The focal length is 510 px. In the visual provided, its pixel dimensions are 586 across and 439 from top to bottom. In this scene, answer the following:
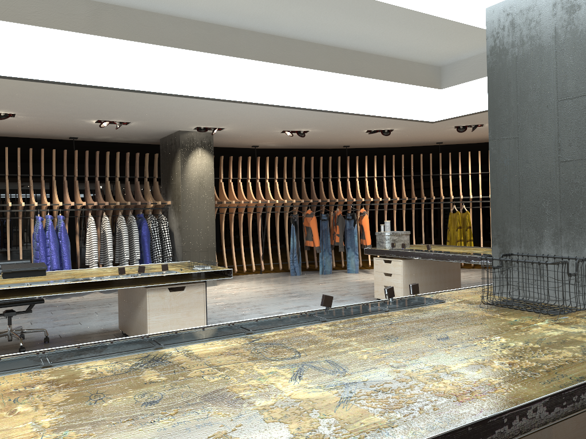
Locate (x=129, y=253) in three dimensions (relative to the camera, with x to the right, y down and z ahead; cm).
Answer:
(-276, 72, 855)

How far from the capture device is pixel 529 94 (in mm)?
2927

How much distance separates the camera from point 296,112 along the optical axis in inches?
296

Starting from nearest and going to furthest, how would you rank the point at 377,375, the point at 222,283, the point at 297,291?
the point at 377,375
the point at 297,291
the point at 222,283

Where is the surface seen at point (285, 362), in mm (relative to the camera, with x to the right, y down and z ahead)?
(-26, 550, 1841)

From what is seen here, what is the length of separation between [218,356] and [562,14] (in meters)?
2.52

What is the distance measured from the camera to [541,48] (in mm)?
2861

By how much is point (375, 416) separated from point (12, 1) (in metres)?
3.31

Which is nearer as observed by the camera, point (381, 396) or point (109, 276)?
point (381, 396)

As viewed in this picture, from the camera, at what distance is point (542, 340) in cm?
205

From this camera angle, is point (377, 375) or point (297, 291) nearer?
point (377, 375)

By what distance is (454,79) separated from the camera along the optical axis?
5130mm

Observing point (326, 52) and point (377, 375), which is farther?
point (326, 52)

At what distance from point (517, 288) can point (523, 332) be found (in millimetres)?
900

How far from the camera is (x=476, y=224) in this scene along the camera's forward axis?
19.2 meters

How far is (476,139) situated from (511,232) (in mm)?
8532

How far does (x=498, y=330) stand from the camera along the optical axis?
7.37 feet

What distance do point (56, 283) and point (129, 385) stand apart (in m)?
2.89

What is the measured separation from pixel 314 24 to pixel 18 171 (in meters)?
6.78

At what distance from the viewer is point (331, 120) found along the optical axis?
824cm

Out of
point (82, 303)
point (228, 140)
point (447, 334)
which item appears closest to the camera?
point (447, 334)

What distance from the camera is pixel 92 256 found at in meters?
8.48

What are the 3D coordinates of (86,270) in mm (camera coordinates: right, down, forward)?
(-2111, 607, 5192)
